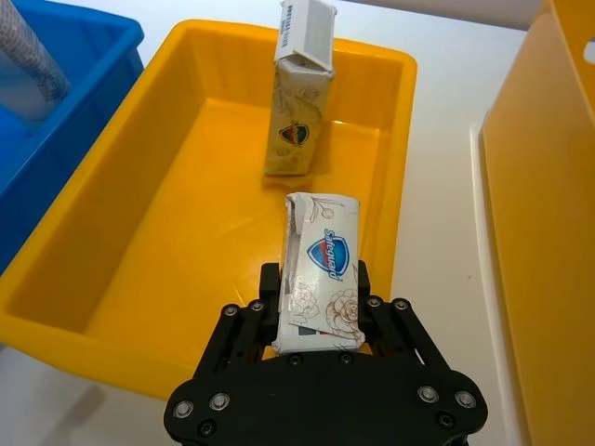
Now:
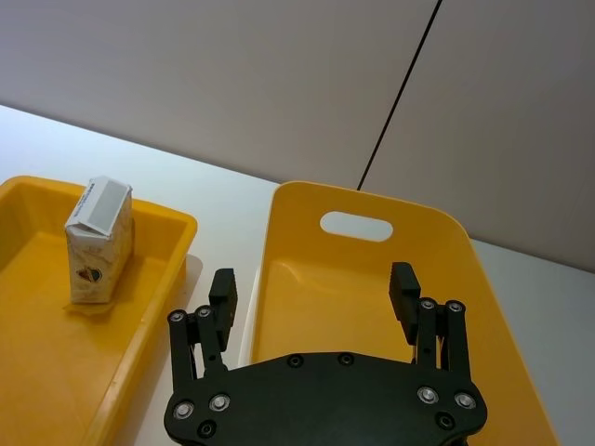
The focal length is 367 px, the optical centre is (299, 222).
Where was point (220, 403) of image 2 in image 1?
on the gripper
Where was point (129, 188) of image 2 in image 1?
[334, 10]
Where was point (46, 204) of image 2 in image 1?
[217, 58]
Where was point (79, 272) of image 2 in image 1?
[283, 132]
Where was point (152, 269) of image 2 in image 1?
[344, 135]
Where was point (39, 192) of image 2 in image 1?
[210, 40]
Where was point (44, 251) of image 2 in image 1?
[219, 119]
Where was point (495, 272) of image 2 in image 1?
out of view
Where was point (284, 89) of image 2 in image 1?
out of view
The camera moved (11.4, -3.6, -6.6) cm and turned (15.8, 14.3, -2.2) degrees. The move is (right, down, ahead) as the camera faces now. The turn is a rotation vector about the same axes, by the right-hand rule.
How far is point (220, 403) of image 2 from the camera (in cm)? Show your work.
Same point in image 1: it moves with the camera, so can't triangulate
Estimated depth ≈ 10.9 cm
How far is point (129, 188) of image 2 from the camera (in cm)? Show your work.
Same point in image 1: (334, 10)
Lens distortion: small
Without the rotation = (334, 10) rotated by (-15.8, -14.3, 2.2) degrees = (248, 128)
Shift in x = 248 - 129 = 119 px
Pixels from centre = 248 - 299 = -51 px
Depth = (focal length · move right - pixels from centre · move ahead) / shift = (367 · 11.4 - (-51) · (-6.6)) / 119 = (4183.8 - 336.6) / 119 = 3847.2 / 119 = 32.3 cm
